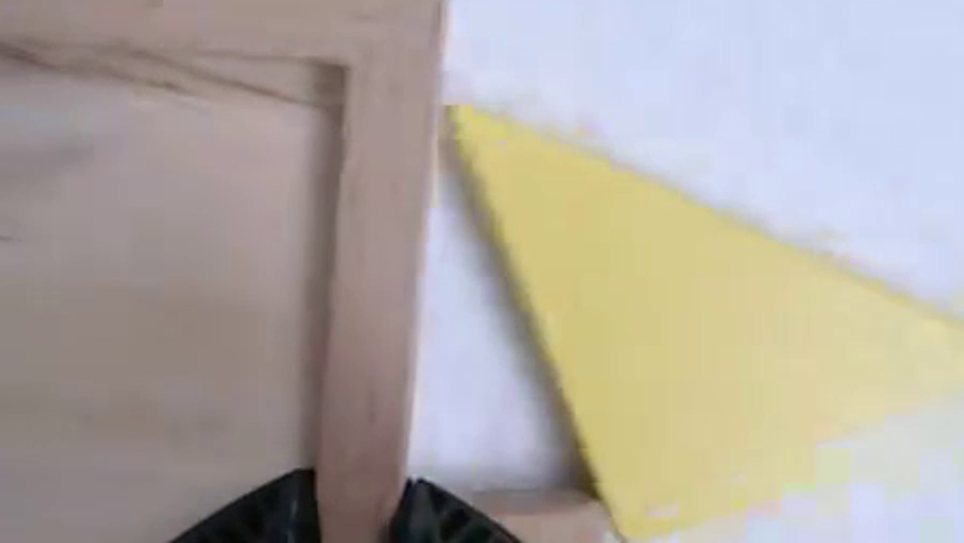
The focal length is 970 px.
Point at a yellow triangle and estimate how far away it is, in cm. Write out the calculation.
Location: (692, 370)
Opposite edges: (621, 536), (758, 228)
Size in pixels = sqrt((758 - 621)**2 + (536 - 228)**2) = 337 px
Real size ~ 4.5 cm
Depth = focal length * real size / size in pixels = 970 * 4.5 / 337 = 13.0 cm
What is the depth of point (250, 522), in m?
0.114
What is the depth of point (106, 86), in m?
0.124
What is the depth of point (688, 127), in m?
0.124
